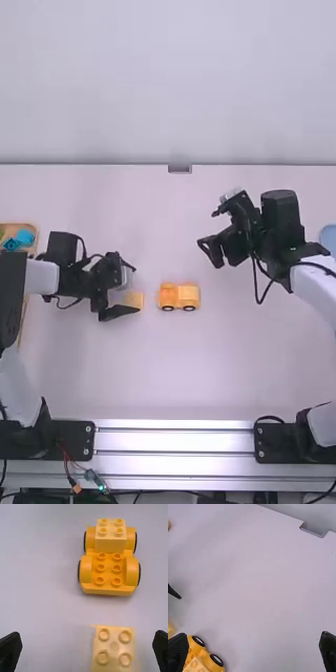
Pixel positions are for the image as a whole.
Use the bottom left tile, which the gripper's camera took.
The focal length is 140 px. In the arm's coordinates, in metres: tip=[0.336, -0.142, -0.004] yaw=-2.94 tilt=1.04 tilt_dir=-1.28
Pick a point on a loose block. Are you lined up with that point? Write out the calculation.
Loose block: at (114, 646)
Going straight down, the gripper lands at: (90, 643)
Error right in the picture ≈ 0.019 m
Error up in the picture ≈ -0.003 m
Picture right, in the arm's axes = (cos(yaw), sin(yaw)) = (cos(-2.94), sin(-2.94)) = (-0.980, -0.200)
Picture up, in the arm's axes = (-sin(yaw), cos(yaw)) = (0.200, -0.980)
Move = error right * picture right + error up * picture up = 0.019 * (-0.980, -0.200) + (-0.003) * (0.200, -0.980) = (-0.019, -0.001) m
Goal = tip + move = (0.336, -0.142) + (-0.019, -0.001) = (0.317, -0.143) m
Length of the move = sqrt((-0.019)^2 + (-0.001)^2) = 0.019 m
Lined up (within 0.02 m)? 0.019 < 0.02, so yes
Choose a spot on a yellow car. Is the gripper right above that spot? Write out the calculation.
Yellow car: at (108, 588)
Going straight down, the gripper lands at: (90, 643)
Error right in the picture ≈ 0.018 m
Error up in the picture ≈ 0.049 m
Picture right, in the arm's axes = (cos(yaw), sin(yaw)) = (cos(-2.94), sin(-2.94)) = (-0.980, -0.200)
Picture up, in the arm's axes = (-sin(yaw), cos(yaw)) = (0.200, -0.980)
Move = error right * picture right + error up * picture up = 0.018 * (-0.980, -0.200) + 0.049 * (0.200, -0.980) = (-0.008, -0.052) m
Goal = tip + move = (0.336, -0.142) + (-0.008, -0.052) = (0.328, -0.194) m
Length of the move = sqrt((-0.008)^2 + (-0.052)^2) = 0.053 m
Lined up (within 0.02 m)? 0.053 >= 0.02, so no
